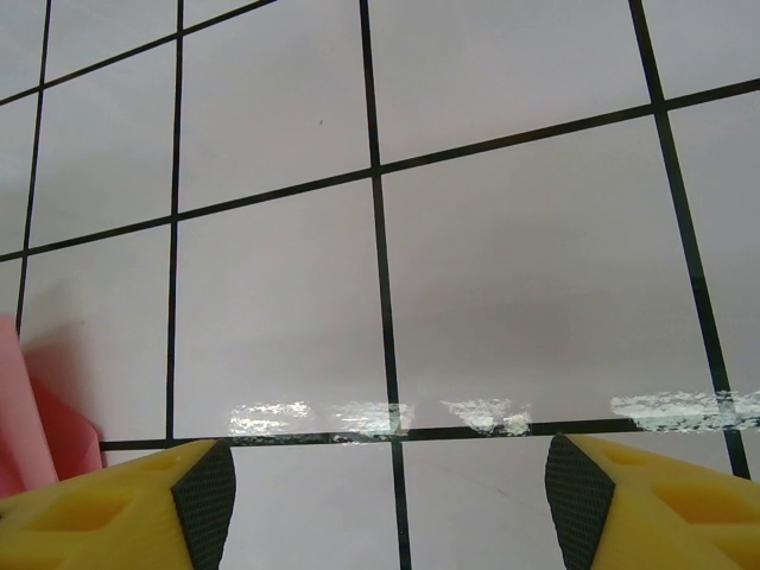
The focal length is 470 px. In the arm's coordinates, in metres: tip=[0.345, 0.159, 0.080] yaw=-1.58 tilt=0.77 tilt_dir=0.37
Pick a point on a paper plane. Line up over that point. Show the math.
Paper plane: pixel (36, 416)
Spot straight below the gripper: (459, 439)
Offset right in the picture ≈ -0.194 m
Offset up in the picture ≈ 0.008 m
Picture right, in the arm's axes = (cos(yaw), sin(yaw)) = (cos(-1.58), sin(-1.58)) = (-0.009, -1.000)
Picture up, in the arm's axes = (-sin(yaw), cos(yaw)) = (1.000, -0.009)
Move = offset right * picture right + offset up * picture up = -0.194 * (-0.009, -1.000) + 0.008 * (1.000, -0.009) = (0.010, 0.194) m
Target = tip + move = (0.345, 0.159) + (0.010, 0.194) = (0.355, 0.353) m
Distance to move = sqrt(0.010^2 + 0.194^2) = 0.194 m
Lined up before the move (within 0.02 m)? 0.194 >= 0.02, so no
